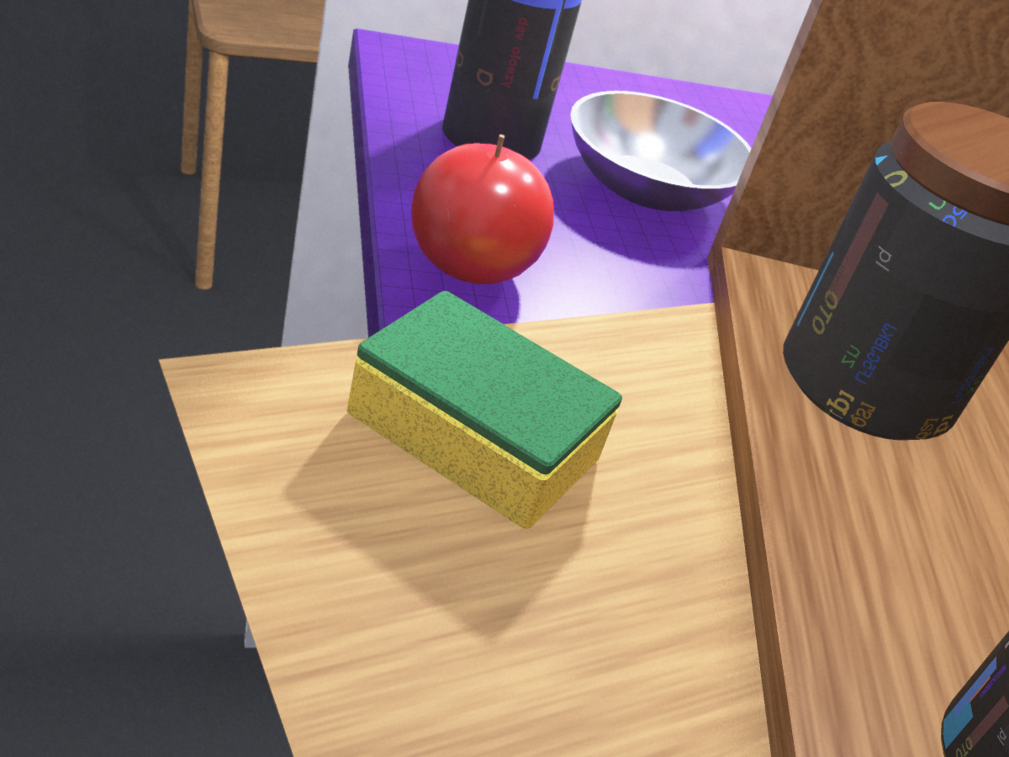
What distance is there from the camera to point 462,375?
1.360ft

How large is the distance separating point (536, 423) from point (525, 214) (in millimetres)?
126

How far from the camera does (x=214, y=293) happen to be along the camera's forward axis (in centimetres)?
189.9

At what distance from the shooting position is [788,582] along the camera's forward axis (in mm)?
396

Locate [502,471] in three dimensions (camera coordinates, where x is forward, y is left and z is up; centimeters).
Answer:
(40.1, 0.1, -3.4)

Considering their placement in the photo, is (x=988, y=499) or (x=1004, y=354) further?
(x=1004, y=354)

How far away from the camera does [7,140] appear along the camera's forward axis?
6.941 ft

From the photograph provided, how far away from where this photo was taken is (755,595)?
0.406m

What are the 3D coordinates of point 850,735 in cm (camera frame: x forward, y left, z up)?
(34.9, -11.0, -11.3)

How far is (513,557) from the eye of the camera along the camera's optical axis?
0.399 meters

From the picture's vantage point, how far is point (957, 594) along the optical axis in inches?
16.18

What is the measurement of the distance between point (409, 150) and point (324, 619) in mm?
328

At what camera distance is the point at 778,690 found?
364 mm

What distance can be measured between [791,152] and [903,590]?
0.758ft

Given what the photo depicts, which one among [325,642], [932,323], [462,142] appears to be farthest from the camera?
[462,142]

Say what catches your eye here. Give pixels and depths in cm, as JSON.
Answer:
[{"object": "bowl", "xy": [657, 150], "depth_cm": 66.9}]

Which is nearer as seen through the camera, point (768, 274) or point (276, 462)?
point (276, 462)

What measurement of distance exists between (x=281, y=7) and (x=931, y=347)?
152.3 cm
